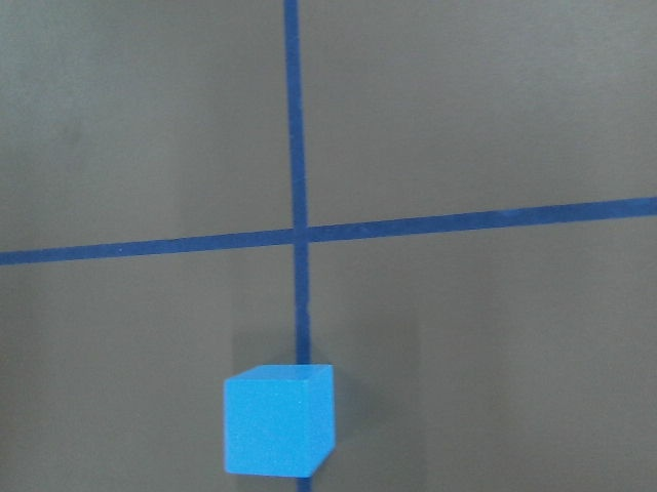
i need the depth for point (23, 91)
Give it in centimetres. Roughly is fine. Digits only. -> 38
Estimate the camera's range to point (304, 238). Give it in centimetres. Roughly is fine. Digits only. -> 30
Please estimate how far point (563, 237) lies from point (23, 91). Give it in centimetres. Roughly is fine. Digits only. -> 41
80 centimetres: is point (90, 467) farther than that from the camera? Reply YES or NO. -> NO
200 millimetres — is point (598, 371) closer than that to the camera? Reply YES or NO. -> NO
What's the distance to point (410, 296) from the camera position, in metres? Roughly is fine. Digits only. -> 0.28
